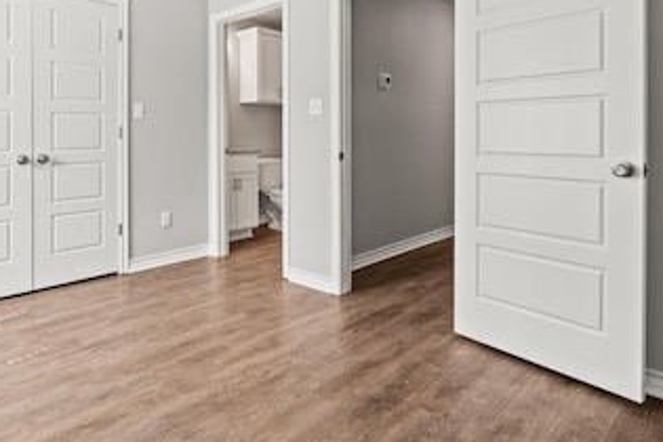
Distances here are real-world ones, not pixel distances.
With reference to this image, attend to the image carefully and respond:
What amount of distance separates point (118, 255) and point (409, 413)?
2639 millimetres

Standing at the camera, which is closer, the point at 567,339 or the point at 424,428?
the point at 424,428

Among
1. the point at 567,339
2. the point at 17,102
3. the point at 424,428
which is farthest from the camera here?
the point at 17,102

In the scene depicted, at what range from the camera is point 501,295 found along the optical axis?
2570 mm

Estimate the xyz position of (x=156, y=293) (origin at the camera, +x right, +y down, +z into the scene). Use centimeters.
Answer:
(-123, 47, 337)

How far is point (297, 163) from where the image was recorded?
3491mm

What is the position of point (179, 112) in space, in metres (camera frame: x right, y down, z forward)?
(-1.33, -0.95, 3.95)

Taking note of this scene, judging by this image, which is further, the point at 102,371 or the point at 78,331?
the point at 78,331

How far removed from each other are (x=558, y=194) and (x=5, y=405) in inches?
99.0

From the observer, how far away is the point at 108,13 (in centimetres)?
335

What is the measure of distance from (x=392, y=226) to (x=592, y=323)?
2.24m

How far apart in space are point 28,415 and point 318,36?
265 centimetres

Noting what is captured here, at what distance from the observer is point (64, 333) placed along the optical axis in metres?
2.69

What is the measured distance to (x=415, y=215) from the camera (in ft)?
15.4

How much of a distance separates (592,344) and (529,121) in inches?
39.0

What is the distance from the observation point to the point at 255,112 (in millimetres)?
5663

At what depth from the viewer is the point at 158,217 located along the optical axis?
397 cm

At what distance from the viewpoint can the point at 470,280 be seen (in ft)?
8.81

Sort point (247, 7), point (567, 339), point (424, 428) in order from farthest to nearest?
point (247, 7) → point (567, 339) → point (424, 428)

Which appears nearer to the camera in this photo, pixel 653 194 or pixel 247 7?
pixel 653 194

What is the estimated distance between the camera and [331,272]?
3434 millimetres

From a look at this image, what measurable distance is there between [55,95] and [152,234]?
4.39 ft

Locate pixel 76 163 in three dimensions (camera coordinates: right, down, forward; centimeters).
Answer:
(-190, -44, 338)
